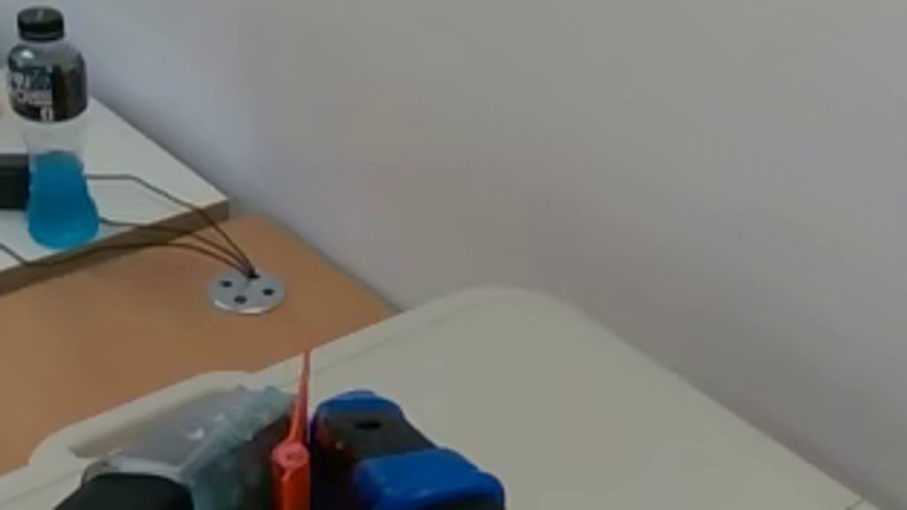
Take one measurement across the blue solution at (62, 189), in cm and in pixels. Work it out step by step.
Real size: about 9.4 cm
Edge pixels: (62, 152), (62, 247)
Size in the image = 247 - 152 = 95 px
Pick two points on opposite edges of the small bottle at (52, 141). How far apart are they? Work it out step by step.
Real size: about 23.4 cm
Edge pixels: (42, 6), (60, 246)
Size in the image = sqrt((60 - 42)^2 + (246 - 6)^2) = 241 px
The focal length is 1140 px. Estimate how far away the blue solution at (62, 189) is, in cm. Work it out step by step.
Depth = focal length * real size / size in the image = 1140 * 9.4 / 95 = 112.8 cm
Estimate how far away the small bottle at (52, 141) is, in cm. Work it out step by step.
Depth = focal length * real size / size in the image = 1140 * 23.4 / 241 = 110.7 cm
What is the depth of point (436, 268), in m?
1.045
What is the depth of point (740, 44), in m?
0.724
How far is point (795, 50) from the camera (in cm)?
69.8
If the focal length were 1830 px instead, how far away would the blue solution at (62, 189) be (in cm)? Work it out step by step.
Depth = focal length * real size / size in the image = 1830 * 9.4 / 95 = 181.1 cm
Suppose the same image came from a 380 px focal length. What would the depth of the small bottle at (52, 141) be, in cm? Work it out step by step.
Depth = focal length * real size / size in the image = 380 * 23.4 / 241 = 36.9 cm
